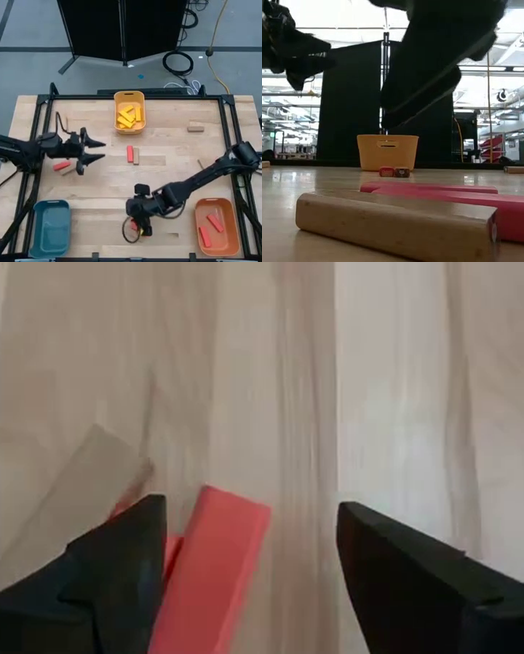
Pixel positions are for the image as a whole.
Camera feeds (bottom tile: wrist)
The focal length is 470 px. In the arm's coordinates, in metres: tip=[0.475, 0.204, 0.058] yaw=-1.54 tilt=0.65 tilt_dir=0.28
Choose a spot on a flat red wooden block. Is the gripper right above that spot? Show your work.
Flat red wooden block: pixel (206, 586)
Where the gripper would land: (266, 525)
Offset right in the image ≈ -0.021 m
Offset up in the image ≈ -0.019 m
Image right, in the arm's axes = (cos(yaw), sin(yaw)) = (cos(-1.54), sin(-1.54)) = (0.031, -1.000)
Image up, in the arm's axes = (-sin(yaw), cos(yaw)) = (1.000, 0.031)
Move = offset right * image right + offset up * image up = -0.021 * (0.031, -1.000) + (-0.019) * (1.000, 0.031) = (-0.020, 0.020) m
Target = tip + move = (0.475, 0.204) + (-0.020, 0.020) = (0.455, 0.224) m
Length of the move = sqrt((-0.020)^2 + 0.020^2) = 0.028 m
Lined up (within 0.02 m)? 0.028 >= 0.02, so no
